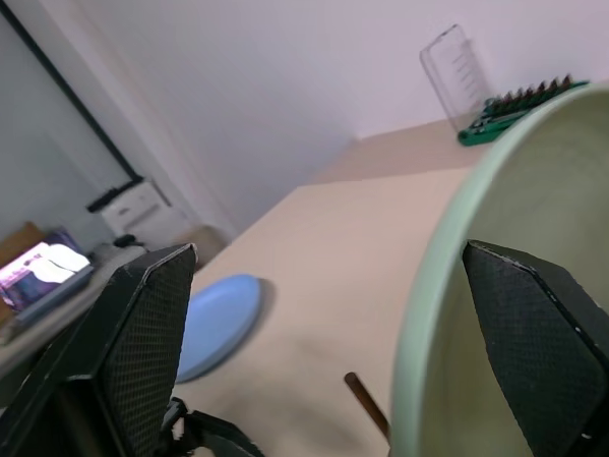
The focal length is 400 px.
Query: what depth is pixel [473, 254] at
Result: 9.3 cm
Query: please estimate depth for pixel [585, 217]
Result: 13.5 cm
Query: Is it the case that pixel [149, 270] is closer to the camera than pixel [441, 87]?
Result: yes
